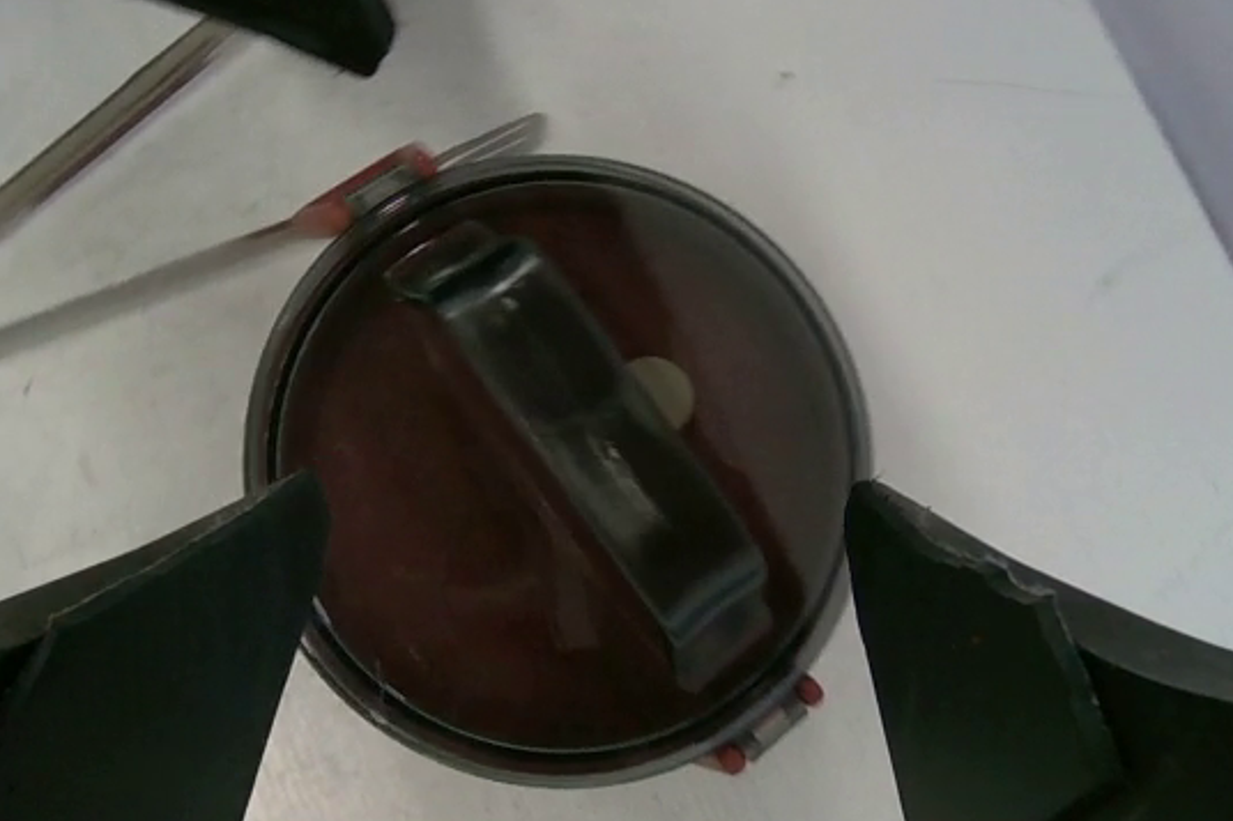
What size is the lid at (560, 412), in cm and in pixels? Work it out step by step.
Actual span ≈ 13.5 cm
Endpoints: (550, 159), (575, 754)
Span in the image = √((575 − 550)² + (754 − 159)²) = 596 px
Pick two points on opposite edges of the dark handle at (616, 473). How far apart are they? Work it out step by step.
Actual span ≈ 11.2 cm
Endpoints: (443, 235), (745, 650)
Span in the image = √((745 − 443)² + (650 − 235)²) = 513 px
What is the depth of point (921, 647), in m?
0.116
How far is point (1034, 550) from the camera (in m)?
0.380
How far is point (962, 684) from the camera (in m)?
0.103
